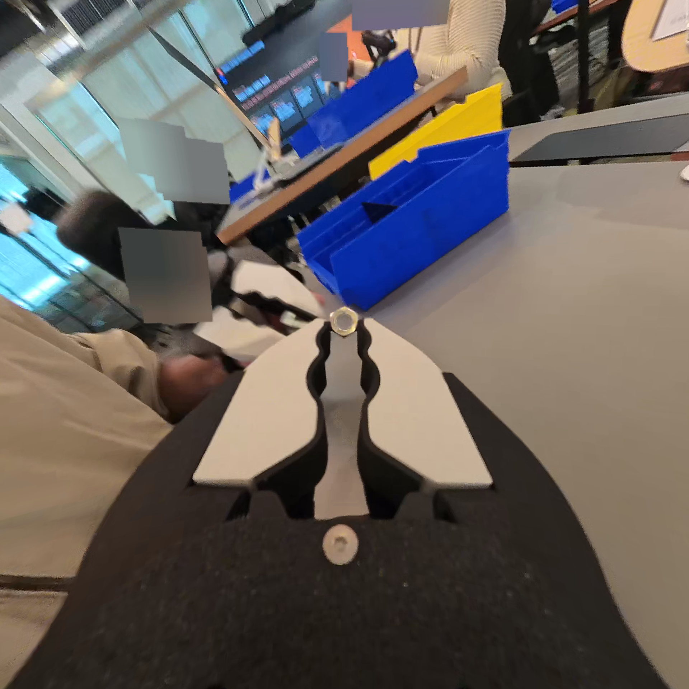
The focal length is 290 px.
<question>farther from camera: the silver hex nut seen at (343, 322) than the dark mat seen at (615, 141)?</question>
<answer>nope</answer>
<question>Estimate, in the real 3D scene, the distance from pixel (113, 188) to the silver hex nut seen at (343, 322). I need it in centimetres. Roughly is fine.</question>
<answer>~550 centimetres</answer>
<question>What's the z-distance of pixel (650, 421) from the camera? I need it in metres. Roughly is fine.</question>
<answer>~0.18 metres</answer>
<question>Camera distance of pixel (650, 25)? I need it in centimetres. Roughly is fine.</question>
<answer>~25 centimetres</answer>
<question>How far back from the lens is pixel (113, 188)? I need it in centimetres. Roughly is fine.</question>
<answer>~404 centimetres</answer>
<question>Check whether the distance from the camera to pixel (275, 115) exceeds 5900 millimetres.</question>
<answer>nope</answer>
